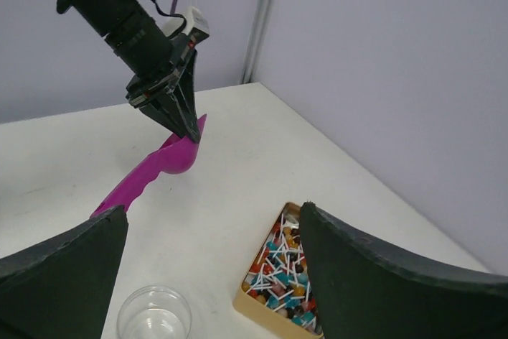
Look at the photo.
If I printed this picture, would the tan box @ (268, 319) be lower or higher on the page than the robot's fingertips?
lower
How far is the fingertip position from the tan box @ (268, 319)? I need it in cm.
29.9 centimeters
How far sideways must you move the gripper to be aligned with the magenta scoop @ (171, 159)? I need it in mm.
52 millimeters to the left
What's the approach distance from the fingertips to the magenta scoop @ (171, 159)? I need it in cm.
17.3 centimeters
